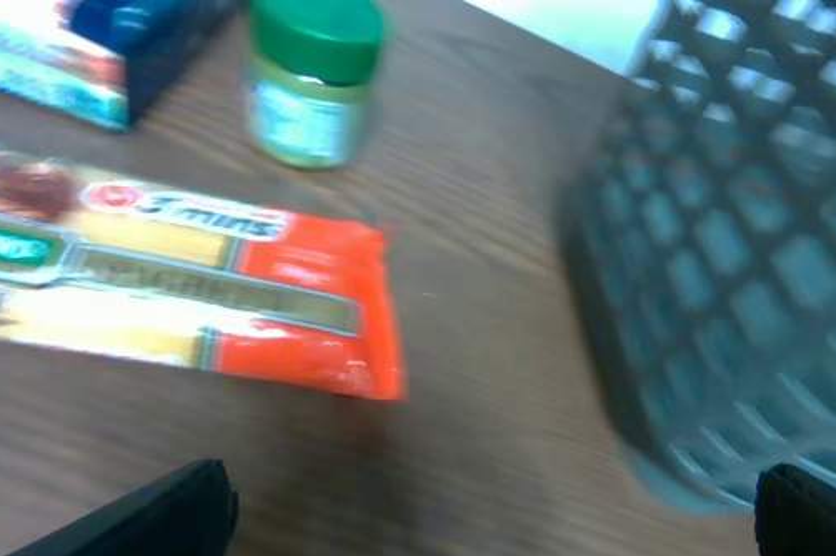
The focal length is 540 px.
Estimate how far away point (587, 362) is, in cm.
30.6
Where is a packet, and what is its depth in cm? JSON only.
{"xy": [120, 267], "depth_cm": 20.1}
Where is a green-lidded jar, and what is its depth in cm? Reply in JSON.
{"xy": [317, 35], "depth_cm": 25.0}
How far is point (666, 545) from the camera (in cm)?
25.6
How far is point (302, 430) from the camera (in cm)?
22.2
